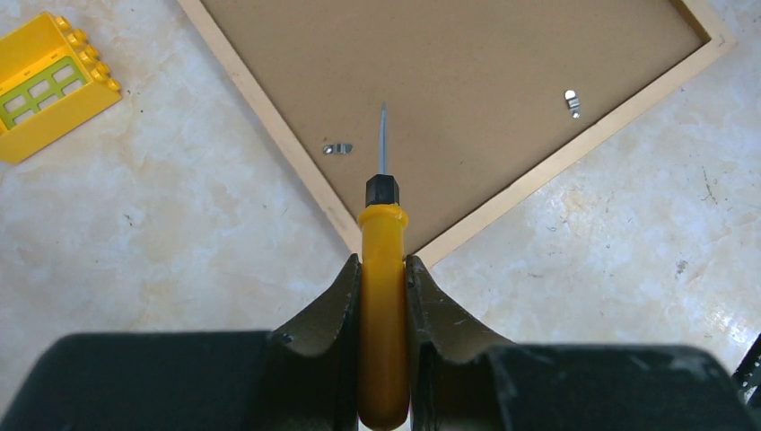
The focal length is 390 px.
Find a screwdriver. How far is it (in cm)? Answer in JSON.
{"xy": [384, 381], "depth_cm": 10.4}
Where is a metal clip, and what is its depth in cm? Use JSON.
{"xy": [574, 105], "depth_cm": 30.1}
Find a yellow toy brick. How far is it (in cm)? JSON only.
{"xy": [59, 89], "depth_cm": 30.5}
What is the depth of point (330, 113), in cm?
29.8
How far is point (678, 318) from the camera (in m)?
0.30
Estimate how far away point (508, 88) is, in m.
0.30
